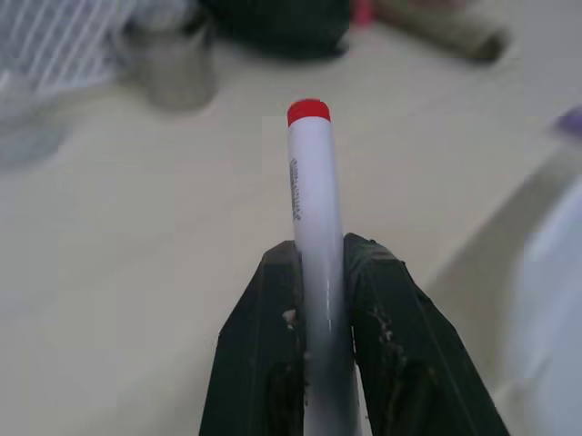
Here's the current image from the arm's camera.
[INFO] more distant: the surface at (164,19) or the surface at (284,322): the surface at (164,19)
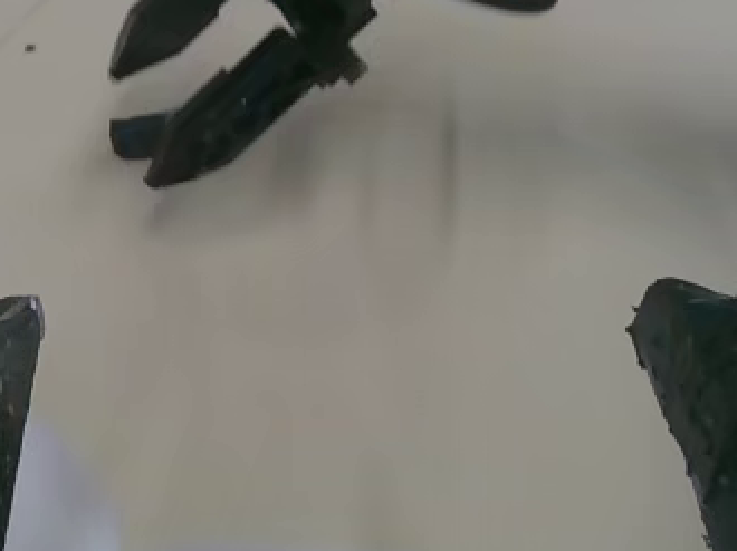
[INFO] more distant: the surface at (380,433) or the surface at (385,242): the surface at (385,242)
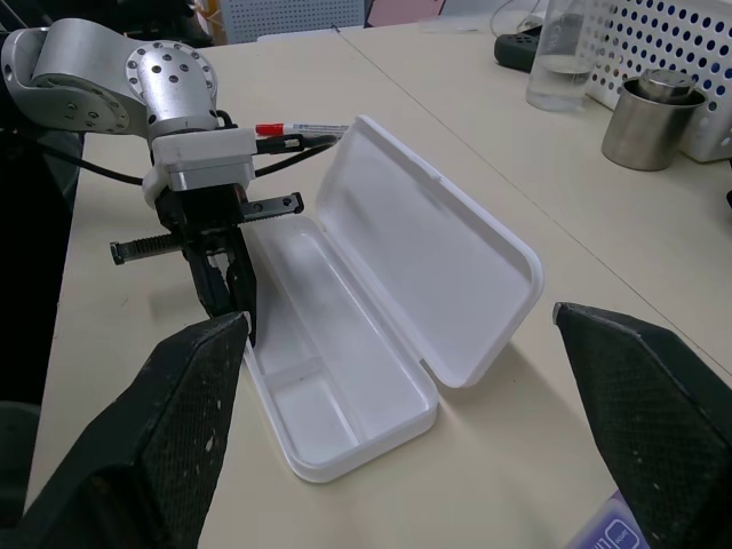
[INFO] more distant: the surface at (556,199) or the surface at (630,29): the surface at (630,29)
